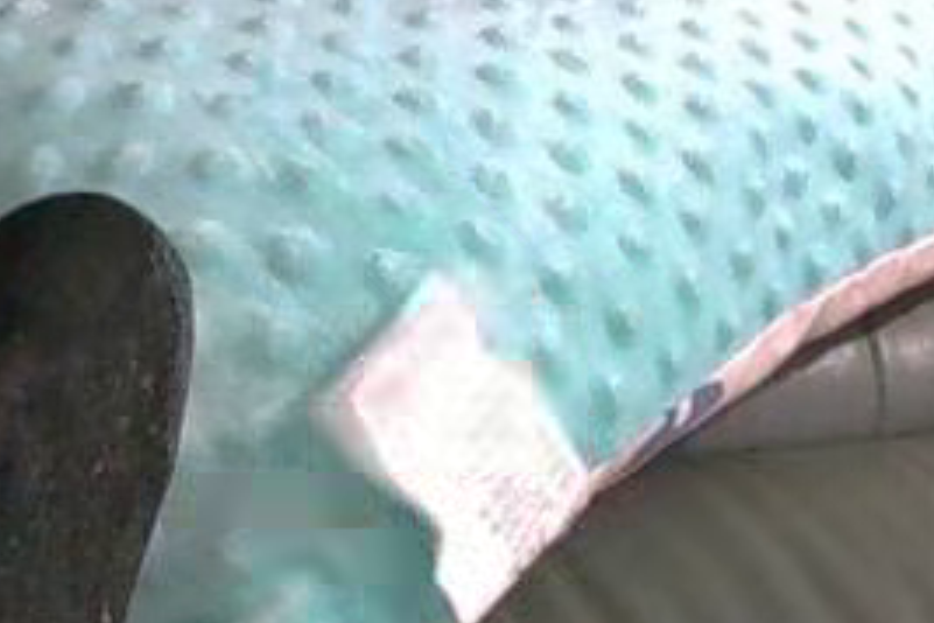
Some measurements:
As the frame is displayed, does the white care label sit down or up from the pillow near (512, 176)?
down
Based on the image, is the white care label more than 3 cm across?
yes
